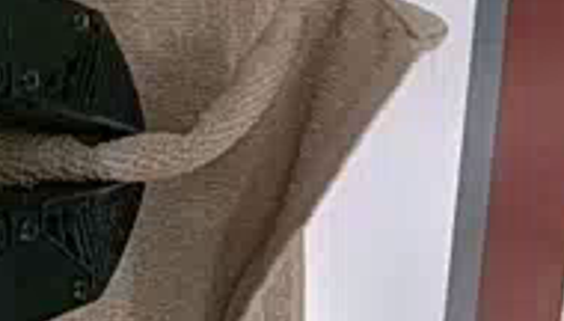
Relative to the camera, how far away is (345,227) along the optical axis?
33.2 centimetres

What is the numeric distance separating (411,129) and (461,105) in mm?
44

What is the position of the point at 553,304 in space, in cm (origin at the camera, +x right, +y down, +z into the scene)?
(127.2, 67.4, 287.8)

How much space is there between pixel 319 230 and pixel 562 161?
2.560 meters

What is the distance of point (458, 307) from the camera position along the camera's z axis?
2.213 metres

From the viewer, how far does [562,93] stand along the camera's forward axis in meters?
2.447

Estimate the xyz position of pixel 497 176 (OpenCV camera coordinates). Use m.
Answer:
(0.770, 0.058, 2.219)

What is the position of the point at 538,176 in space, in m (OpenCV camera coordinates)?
(1.031, 0.065, 2.474)

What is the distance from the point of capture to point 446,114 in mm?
366

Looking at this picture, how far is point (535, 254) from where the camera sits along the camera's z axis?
8.564ft

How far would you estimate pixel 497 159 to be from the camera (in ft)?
7.174

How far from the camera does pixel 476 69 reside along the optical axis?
6.305ft

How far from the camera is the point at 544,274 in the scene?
8.949 feet

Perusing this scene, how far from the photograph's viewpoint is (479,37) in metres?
1.879
